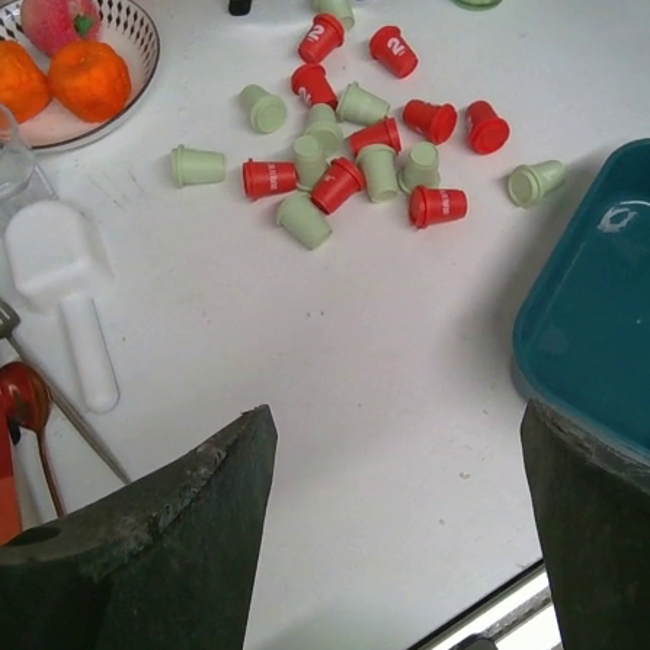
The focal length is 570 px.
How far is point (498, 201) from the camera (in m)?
0.50
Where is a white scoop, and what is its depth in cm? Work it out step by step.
Location: (57, 256)
Edges: (29, 205), (114, 376)
Apparent size = sqrt((114 - 29)**2 + (376 - 205)**2) = 191 px
Real size ~ 16.0 cm
Depth = focal length * real size / apparent size = 570 * 16.0 / 191 = 47.7 cm
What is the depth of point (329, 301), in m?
0.47
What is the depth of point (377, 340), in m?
0.45
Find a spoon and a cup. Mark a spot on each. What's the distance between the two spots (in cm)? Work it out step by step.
Spoon: pixel (25, 391), depth ~ 42.8 cm
Cup: pixel (393, 53), depth ~ 54.4 cm
Difference across the image ~ 42.3 cm
Depth difference = 54.4 - 42.8 = 11.6 cm
Total distance = sqrt(difference across the image**2 + depth difference**2) = sqrt(42.3**2 + 11.6**2) = 43.9 cm
